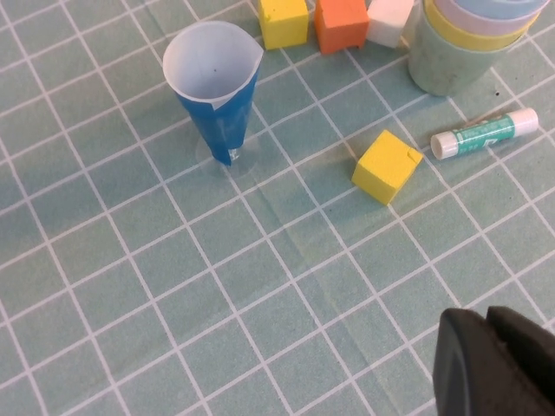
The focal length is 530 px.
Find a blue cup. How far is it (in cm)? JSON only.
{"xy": [212, 60], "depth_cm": 34.0}
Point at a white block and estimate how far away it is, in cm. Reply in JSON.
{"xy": [388, 15], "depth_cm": 43.2}
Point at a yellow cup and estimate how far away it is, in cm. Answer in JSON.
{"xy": [457, 36], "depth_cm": 36.4}
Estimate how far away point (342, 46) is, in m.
0.45
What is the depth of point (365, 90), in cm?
44.2
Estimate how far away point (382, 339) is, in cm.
37.9
